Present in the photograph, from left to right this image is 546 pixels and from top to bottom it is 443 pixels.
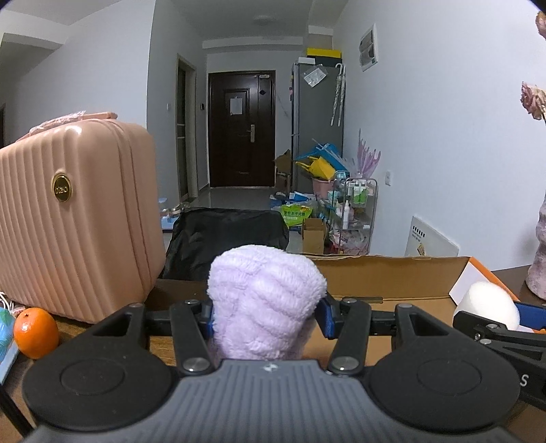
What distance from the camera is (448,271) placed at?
0.967 feet

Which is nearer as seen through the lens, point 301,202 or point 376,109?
point 376,109

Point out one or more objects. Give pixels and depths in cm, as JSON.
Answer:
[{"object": "lilac fluffy cloth", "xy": [264, 303], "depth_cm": 10.1}]

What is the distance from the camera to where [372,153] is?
1.808m

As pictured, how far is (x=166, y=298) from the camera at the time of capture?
32.4 cm

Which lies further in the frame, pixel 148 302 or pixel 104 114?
pixel 148 302

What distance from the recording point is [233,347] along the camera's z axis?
0.319 feet

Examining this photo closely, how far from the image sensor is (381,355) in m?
0.230

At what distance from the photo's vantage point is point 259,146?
4.350 metres

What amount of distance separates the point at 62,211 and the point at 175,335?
0.206 m

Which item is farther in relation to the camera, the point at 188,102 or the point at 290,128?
the point at 290,128

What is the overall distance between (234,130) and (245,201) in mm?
1417

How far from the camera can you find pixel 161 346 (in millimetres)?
238

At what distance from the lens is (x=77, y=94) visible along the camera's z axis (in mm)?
1901

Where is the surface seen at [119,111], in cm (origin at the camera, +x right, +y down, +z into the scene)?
(-152.0, -116.5, 202.7)

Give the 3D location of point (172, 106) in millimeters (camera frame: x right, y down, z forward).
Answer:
(-1203, -1476, 2691)

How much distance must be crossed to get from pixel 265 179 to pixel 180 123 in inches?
73.88

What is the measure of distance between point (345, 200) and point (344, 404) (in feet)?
6.075
